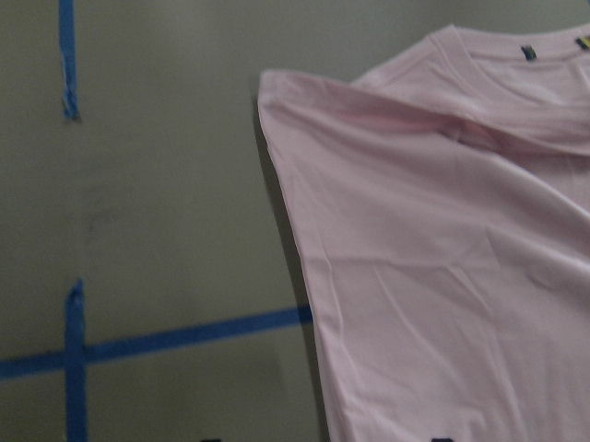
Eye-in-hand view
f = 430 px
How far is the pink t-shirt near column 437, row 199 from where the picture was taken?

268 mm

